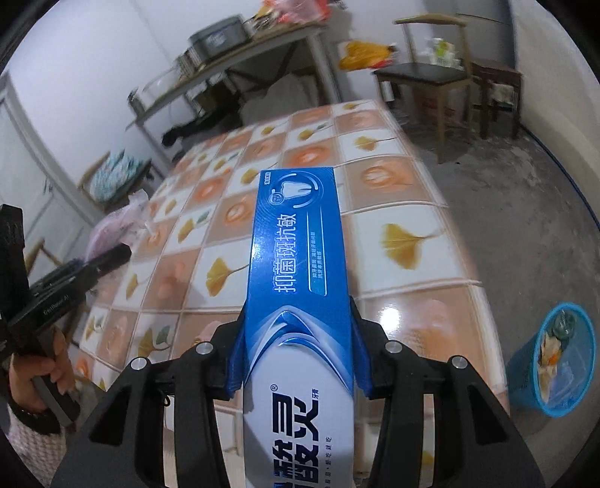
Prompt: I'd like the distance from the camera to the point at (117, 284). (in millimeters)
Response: I'd say 336 millimeters.

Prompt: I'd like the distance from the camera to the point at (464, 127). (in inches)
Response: Estimated at 38.8 inches.

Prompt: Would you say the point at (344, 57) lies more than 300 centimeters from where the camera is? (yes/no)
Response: no

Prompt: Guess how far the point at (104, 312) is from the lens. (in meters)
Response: It's about 0.302 meters away.

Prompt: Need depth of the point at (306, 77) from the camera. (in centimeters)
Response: Roughly 118.7 centimeters from the viewpoint.

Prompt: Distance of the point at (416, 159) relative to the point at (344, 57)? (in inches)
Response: roughly 71.7 inches

